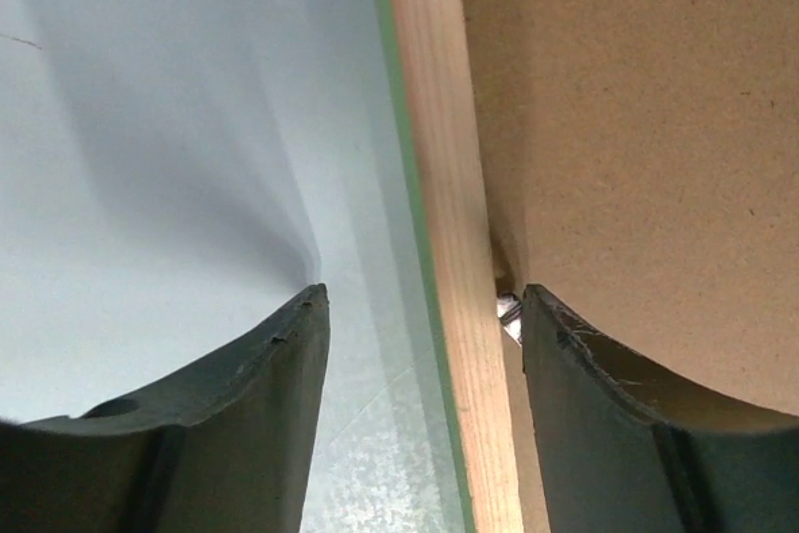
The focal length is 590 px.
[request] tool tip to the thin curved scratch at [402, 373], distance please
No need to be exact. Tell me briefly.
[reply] 3 cm in a straight line.
